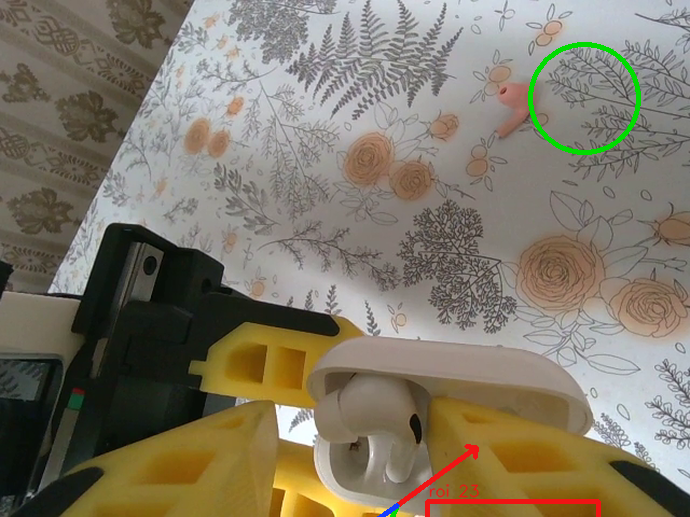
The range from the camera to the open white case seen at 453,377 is 8.5 cm.
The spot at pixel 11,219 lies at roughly 53.6 cm from the camera.
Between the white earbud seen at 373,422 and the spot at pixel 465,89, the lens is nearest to the white earbud seen at 373,422.
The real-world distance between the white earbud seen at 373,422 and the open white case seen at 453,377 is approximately 1.9 cm.
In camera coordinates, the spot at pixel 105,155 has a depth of 58.0 cm.
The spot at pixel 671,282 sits 18.8 cm from the camera.
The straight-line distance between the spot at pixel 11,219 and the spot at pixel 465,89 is 57.8 cm.
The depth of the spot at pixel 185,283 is 14.2 cm.
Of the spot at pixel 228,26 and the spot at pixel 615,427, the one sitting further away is the spot at pixel 228,26.
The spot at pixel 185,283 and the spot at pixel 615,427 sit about 19.3 cm from each other.
